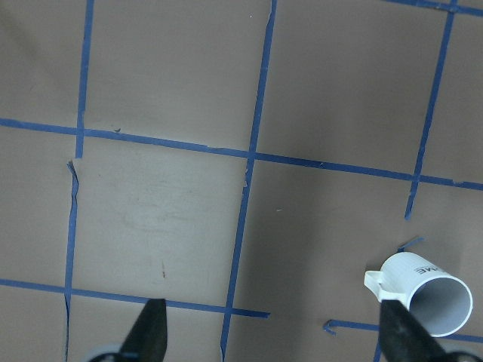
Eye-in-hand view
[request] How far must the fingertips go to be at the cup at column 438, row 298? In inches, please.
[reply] 16.7 inches.
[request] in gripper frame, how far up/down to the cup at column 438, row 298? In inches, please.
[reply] 5.4 inches down.
